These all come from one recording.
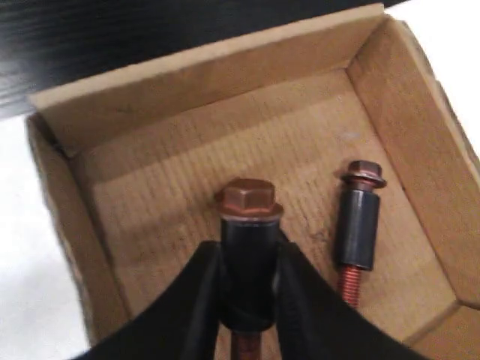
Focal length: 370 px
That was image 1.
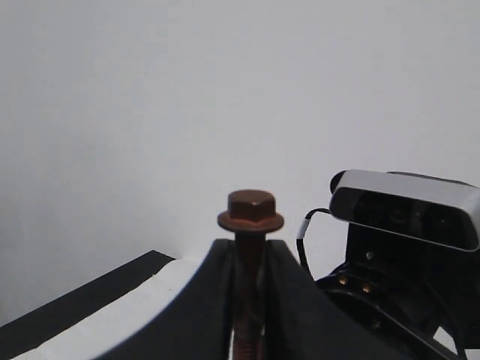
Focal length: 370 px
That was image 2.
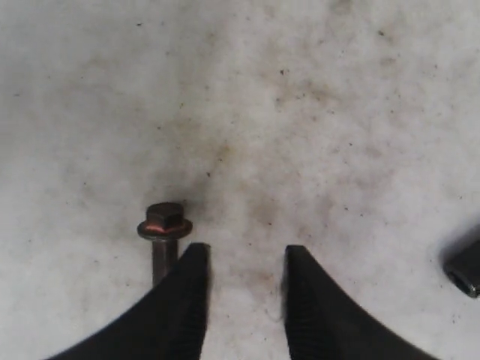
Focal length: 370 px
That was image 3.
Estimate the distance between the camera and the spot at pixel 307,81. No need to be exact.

6 inches

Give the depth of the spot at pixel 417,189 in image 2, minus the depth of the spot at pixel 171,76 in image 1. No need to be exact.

2 inches

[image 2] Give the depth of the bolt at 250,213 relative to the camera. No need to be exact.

4 inches

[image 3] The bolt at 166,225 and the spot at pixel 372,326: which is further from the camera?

the bolt at 166,225

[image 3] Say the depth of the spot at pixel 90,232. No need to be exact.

6 inches

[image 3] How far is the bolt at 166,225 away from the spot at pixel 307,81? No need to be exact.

3 inches

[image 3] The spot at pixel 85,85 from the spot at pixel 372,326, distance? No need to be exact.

5 inches

